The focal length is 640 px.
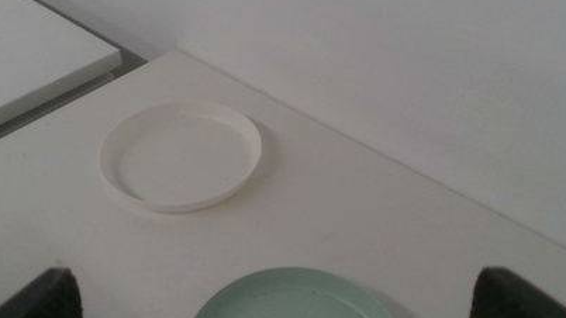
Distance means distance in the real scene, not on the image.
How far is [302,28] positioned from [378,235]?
0.244 metres

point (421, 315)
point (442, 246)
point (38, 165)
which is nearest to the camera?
point (421, 315)

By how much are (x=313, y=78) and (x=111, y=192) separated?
0.263 meters

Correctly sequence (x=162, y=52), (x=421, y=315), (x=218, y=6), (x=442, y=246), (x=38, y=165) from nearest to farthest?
(x=421, y=315), (x=442, y=246), (x=38, y=165), (x=218, y=6), (x=162, y=52)

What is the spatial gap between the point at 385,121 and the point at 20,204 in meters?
0.401

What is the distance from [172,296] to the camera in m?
0.583

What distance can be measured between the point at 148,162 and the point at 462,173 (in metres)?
0.336

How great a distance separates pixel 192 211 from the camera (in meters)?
0.658

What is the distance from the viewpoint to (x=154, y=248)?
622 millimetres

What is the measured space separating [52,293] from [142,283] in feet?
1.670

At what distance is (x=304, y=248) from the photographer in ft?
2.058

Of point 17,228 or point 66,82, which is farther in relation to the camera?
point 66,82

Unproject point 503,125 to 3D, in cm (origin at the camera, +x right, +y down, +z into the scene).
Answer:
(20.2, -3.1, 60.1)

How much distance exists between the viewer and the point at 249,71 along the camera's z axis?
0.821 m

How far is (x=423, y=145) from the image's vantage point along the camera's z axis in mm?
682

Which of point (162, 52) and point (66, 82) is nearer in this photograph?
point (66, 82)

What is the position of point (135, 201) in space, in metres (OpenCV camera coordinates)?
(-0.151, 0.044, 0.649)

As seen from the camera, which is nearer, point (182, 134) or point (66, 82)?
point (182, 134)

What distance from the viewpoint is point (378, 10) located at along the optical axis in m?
0.627

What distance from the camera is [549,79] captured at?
54.3 centimetres

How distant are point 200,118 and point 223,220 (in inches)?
6.54

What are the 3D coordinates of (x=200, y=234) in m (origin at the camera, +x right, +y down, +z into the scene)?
(-0.083, 0.076, 0.637)

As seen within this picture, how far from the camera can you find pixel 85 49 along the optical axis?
0.880 m
